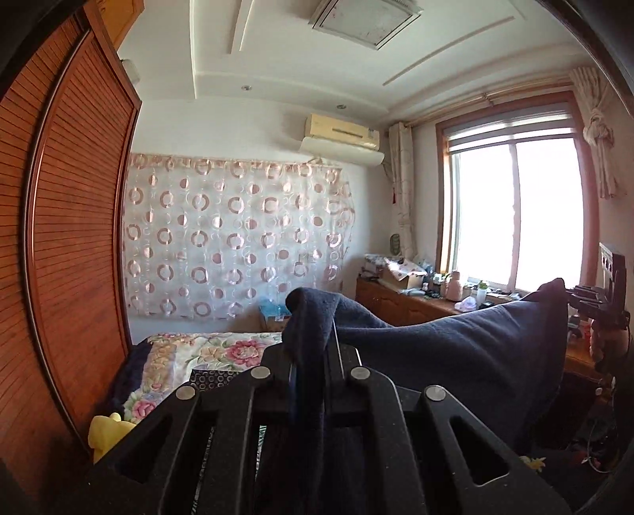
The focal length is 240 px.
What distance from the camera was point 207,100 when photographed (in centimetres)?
173.8

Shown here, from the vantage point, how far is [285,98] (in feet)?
6.212

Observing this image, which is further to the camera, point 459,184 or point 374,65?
point 459,184

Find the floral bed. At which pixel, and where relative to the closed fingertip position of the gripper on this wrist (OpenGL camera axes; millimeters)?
(205, 348), offset (-594, -429, -1106)

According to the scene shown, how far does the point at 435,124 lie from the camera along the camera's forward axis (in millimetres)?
1828

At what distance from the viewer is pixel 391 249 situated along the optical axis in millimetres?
2561

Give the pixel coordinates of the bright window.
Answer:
(515, 214)

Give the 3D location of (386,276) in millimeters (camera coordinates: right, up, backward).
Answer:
(671, -92, -2130)

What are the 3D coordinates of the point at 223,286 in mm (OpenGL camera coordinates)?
(-763, -175, -2030)

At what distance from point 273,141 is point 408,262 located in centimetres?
168.3

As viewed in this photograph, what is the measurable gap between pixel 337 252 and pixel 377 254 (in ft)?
1.411

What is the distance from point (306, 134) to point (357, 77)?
2.365ft

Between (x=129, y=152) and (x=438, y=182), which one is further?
(x=438, y=182)

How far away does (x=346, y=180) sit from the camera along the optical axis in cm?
230.8

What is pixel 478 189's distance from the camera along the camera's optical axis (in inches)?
63.77

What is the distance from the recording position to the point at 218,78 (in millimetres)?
1469

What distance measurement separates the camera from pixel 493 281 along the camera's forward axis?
4.967 ft

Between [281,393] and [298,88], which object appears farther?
[298,88]

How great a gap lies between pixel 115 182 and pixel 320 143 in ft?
5.469

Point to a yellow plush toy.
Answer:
[108, 430]
